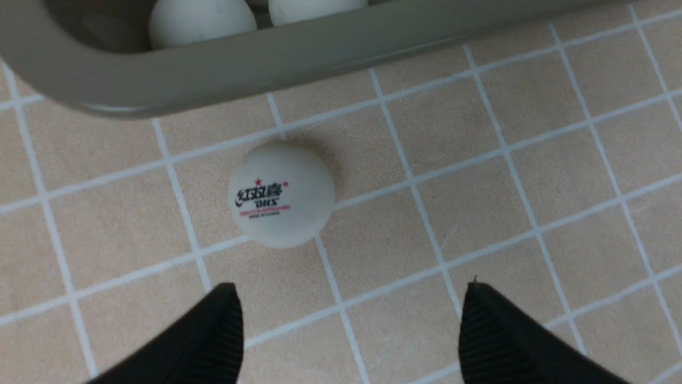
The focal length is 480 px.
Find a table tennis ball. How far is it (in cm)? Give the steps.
Pixel: (280, 190)
Edges: (249, 236), (314, 153)
Size in the image = sqrt((314 - 249)^2 + (236 - 153)^2) = 105 px
Actual size ≈ 3.8 cm
Depth = focal length * actual size / size in the image = 480 * 3.8 / 105 = 17.4 cm
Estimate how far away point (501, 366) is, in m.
0.09
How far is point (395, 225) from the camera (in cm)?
21.0
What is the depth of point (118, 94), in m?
0.11
